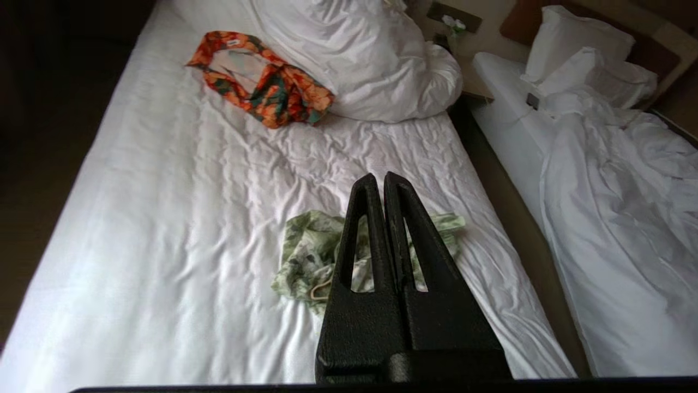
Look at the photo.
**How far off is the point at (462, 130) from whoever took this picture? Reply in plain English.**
Roughly 7.5 feet.

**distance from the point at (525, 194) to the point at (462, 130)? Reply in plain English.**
Roughly 2.4 feet in a straight line.

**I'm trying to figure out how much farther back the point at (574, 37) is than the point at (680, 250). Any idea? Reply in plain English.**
Something like 2.1 feet.

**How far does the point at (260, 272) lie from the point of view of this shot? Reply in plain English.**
I'd estimate 2.4 feet.

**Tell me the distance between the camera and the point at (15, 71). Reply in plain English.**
4.5 feet, roughly.

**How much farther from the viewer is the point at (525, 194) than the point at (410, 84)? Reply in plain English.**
By about 1.7 feet.

